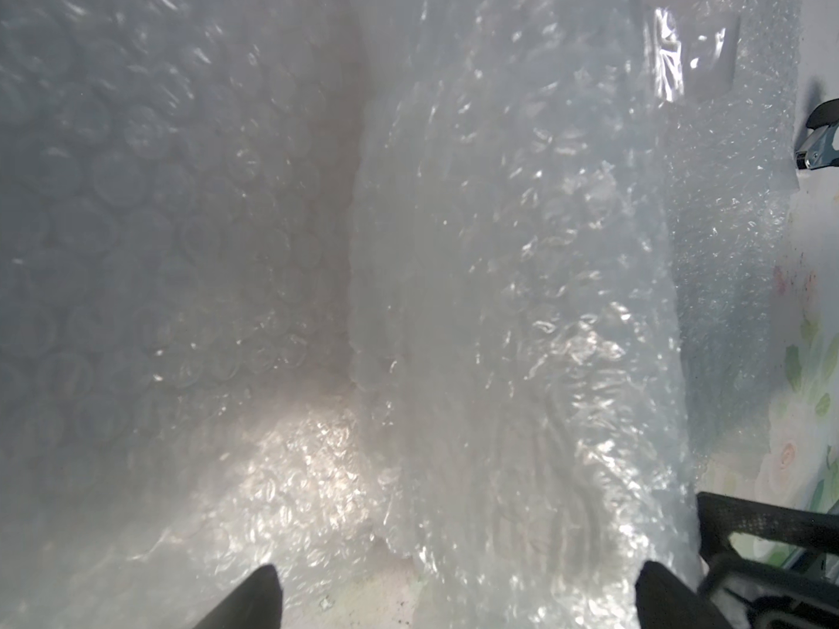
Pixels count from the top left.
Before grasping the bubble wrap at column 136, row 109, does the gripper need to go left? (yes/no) yes
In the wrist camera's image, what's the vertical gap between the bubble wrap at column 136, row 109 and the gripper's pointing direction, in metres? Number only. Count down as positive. -0.092
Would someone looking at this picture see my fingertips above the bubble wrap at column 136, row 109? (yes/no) no
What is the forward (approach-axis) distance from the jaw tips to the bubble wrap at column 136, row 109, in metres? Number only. 0.060
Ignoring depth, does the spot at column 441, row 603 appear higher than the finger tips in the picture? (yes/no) no
